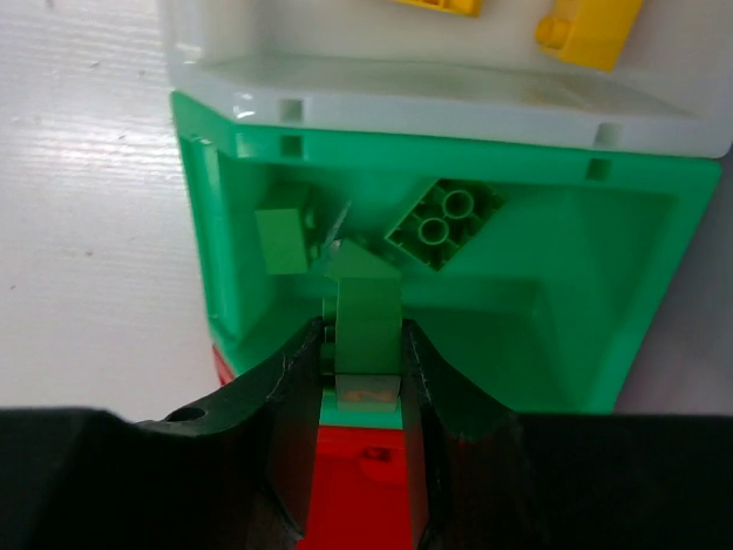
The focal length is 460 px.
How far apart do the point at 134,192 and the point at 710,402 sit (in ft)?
1.01

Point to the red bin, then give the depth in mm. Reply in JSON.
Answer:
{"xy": [357, 486], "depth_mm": 282}

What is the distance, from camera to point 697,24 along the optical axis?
129 millimetres

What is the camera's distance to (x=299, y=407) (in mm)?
96

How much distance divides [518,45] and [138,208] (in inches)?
7.62

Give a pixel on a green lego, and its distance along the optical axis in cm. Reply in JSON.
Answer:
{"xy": [370, 305], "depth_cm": 13.9}

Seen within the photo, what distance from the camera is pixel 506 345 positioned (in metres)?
0.23

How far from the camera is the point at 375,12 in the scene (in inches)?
7.08

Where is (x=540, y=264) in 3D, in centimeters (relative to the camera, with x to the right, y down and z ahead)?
(8.9, -0.5, 23.2)

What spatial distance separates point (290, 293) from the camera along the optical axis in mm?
248

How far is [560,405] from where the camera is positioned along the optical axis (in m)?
0.19

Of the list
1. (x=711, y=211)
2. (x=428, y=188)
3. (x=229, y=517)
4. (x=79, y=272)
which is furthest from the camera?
(x=79, y=272)

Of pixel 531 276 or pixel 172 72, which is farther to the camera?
pixel 531 276

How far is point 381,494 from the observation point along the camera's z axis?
278mm

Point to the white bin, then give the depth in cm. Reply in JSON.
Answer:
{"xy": [465, 103], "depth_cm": 12.5}

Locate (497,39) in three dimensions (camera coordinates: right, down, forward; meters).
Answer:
(0.052, -0.094, 0.181)

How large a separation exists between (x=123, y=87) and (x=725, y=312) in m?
0.30

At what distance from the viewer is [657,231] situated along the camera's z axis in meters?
0.14

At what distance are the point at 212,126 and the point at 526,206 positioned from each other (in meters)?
0.14

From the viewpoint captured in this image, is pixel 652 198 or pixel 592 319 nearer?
pixel 652 198
